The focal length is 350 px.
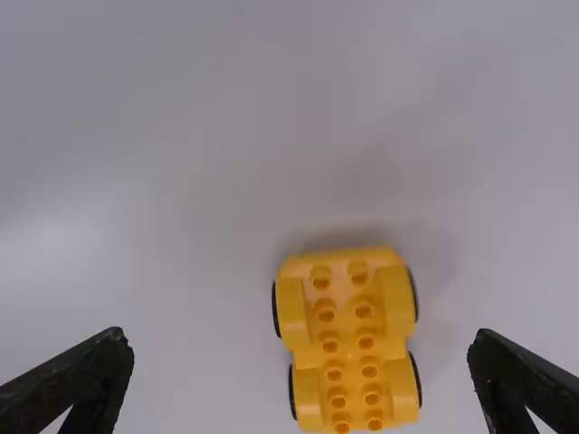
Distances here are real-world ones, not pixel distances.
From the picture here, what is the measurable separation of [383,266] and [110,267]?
133 mm

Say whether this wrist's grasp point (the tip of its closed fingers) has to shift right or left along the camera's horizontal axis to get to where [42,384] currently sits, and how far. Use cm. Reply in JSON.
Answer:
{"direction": "left", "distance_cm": 4.7}

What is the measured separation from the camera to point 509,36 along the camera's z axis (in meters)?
0.138

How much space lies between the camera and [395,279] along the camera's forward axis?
14.5 cm

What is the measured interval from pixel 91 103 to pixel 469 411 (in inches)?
9.83

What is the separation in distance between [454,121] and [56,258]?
199 mm

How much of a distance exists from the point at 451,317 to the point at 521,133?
0.307 ft

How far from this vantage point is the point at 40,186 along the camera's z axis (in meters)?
0.164

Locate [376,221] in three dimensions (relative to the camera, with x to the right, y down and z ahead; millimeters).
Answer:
(37, 0, 164)

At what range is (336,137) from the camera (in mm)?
153

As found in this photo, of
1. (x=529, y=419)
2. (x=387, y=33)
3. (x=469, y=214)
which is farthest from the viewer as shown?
(x=469, y=214)

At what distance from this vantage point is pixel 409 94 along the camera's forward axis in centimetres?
14.6

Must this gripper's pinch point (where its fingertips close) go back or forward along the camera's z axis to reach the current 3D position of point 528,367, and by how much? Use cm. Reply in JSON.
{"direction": "back", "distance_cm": 2.3}

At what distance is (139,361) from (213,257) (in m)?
0.079

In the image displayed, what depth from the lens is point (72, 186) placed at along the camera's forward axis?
164mm

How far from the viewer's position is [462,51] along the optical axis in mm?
140

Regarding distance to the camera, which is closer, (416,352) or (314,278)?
(314,278)

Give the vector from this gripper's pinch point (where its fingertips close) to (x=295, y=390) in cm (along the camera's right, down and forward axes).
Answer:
(-0.1, 4.3, 6.5)

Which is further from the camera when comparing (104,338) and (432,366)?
(432,366)

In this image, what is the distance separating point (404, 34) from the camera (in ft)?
0.457

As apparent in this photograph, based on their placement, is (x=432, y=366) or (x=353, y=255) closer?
(x=353, y=255)

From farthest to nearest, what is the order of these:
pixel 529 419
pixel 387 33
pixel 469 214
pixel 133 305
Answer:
pixel 133 305 → pixel 469 214 → pixel 387 33 → pixel 529 419

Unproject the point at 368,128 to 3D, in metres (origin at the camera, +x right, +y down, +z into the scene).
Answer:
(0.031, -0.039, 0.151)

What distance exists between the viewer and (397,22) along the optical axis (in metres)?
0.138

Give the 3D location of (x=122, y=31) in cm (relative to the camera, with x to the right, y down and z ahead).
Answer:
(-7.1, -7.7, 14.2)

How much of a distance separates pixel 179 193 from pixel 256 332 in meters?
0.082

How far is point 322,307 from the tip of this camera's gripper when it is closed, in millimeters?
54
